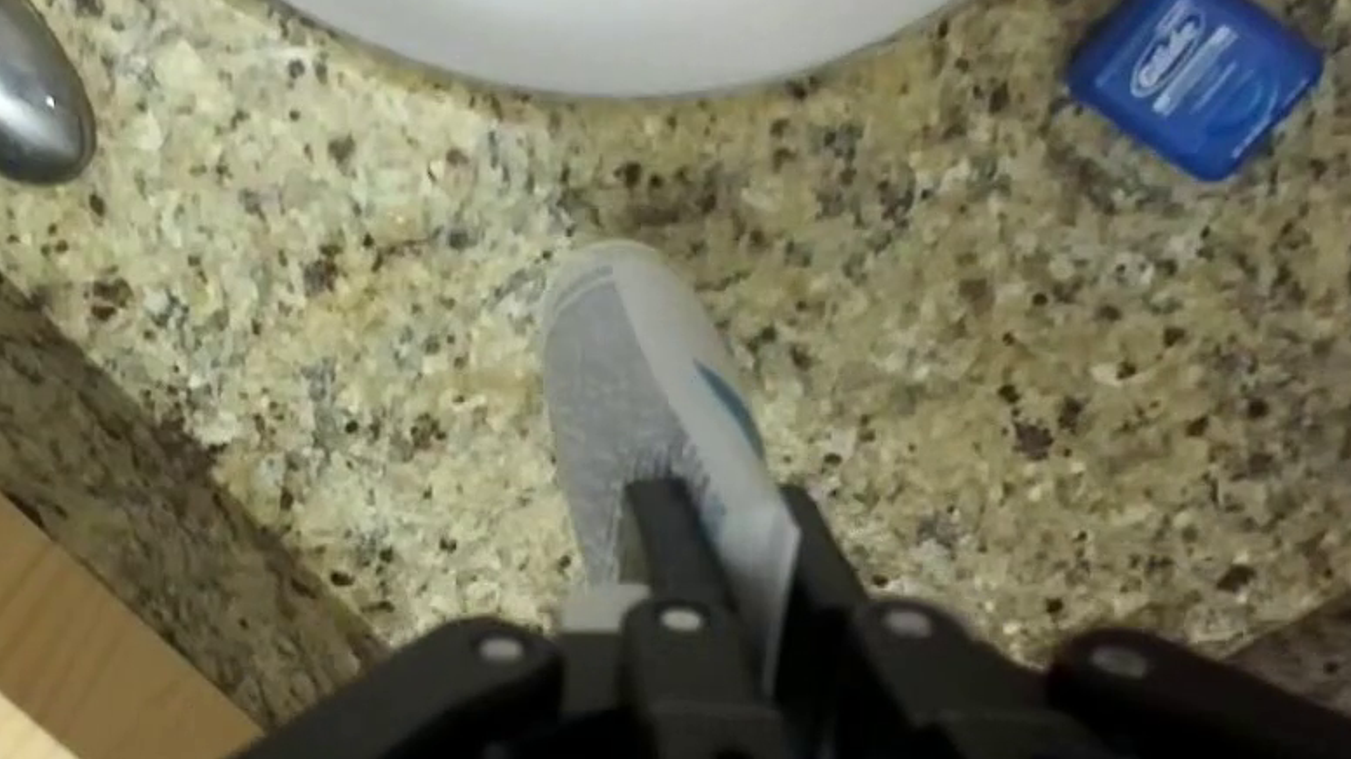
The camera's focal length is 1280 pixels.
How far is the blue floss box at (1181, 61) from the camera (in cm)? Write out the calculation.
Actual span: about 5.1 cm
Edge pixels: (1113, 13), (1274, 127)
Apparent span = sqrt((1274 - 1113)^2 + (127 - 13)^2) = 197 px
Distance from the camera = focal length * actual span / apparent span = 1280 * 5.1 / 197 = 33.1 cm
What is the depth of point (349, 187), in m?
0.380
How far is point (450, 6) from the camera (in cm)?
35.6
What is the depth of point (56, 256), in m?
0.398
